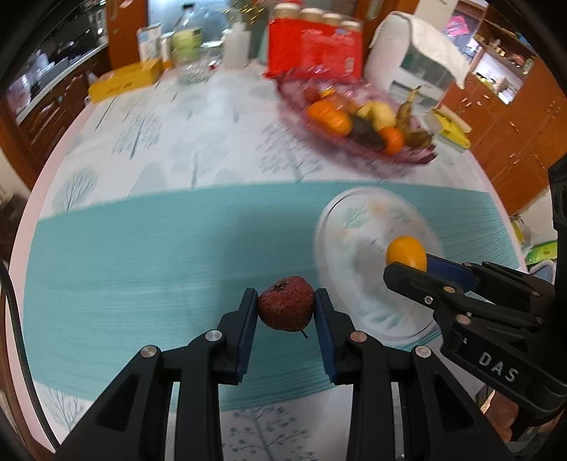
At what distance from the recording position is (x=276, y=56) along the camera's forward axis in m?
0.348

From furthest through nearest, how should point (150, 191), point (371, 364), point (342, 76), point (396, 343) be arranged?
point (342, 76), point (150, 191), point (396, 343), point (371, 364)

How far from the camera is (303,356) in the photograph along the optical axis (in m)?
0.173

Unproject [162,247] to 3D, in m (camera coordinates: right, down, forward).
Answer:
(-0.119, 0.007, 0.194)

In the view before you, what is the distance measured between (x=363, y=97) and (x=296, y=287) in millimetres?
425

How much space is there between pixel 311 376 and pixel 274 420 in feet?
0.175

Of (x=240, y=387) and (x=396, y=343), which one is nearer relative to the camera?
(x=240, y=387)

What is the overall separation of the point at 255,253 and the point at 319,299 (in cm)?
11.3

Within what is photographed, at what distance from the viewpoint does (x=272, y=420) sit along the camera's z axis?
0.462ft

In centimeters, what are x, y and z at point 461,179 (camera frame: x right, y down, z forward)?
(43.3, -14.7, 37.7)

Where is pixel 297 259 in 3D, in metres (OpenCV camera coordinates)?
(0.015, 0.019, 0.214)

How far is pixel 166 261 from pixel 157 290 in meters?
0.030

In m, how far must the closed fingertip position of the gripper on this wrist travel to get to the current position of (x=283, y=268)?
0.077

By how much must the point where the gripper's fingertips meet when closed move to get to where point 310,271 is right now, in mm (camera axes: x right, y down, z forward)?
(28, -4, 80)

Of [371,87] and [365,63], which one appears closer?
[371,87]

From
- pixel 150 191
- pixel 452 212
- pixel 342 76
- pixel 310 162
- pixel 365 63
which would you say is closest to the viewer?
pixel 150 191

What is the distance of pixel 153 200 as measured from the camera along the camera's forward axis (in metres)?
0.215

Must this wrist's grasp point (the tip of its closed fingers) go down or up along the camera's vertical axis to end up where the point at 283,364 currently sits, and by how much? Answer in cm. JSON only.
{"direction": "down", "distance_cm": 7.3}

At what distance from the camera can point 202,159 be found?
0.252 m

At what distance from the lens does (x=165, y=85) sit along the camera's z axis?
0.341 metres

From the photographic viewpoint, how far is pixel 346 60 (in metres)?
0.402

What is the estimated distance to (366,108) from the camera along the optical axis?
0.974ft

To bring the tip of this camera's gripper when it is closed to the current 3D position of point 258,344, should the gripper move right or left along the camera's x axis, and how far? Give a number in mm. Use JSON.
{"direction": "left", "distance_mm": 20}

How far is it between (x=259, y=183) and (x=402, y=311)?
0.722 ft

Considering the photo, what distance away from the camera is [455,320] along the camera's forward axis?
0.067m

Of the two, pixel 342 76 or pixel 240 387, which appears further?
pixel 342 76

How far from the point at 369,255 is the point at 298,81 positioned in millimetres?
310
